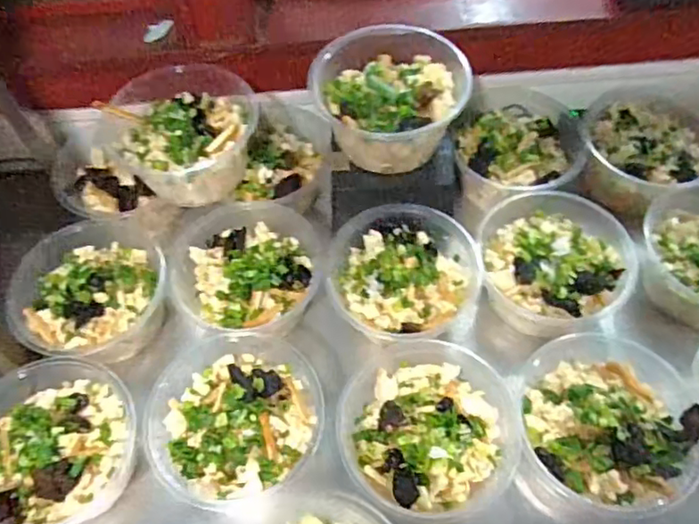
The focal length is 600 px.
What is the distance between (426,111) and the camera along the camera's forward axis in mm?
633

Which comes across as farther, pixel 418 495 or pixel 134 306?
pixel 134 306

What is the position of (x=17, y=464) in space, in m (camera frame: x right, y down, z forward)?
(-0.312, 0.191, 0.568)

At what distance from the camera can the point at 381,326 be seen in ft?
2.113

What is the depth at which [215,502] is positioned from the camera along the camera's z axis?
1.868ft

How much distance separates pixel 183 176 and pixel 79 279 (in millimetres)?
156

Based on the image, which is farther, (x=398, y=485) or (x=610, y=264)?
(x=610, y=264)

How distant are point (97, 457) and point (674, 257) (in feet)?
2.124

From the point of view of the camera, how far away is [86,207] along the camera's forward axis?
740 mm

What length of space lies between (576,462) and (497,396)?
0.091 meters

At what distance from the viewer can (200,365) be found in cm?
63.1

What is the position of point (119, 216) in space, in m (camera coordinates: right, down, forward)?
(-0.281, -0.055, 0.740)

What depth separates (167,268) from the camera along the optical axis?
0.654 metres

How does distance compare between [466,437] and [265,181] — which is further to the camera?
[265,181]

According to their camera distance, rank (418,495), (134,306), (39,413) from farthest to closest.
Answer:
(134,306) → (39,413) → (418,495)

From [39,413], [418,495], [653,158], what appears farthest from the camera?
[653,158]

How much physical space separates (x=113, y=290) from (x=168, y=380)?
12.5 centimetres

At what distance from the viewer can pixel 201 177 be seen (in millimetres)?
668

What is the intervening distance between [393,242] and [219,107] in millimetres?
255

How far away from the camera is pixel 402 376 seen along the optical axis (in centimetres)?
61.8

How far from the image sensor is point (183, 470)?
1.891 ft

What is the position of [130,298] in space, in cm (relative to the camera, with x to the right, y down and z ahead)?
(-24.3, 4.0, 67.0)

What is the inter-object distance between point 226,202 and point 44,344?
25.3 cm
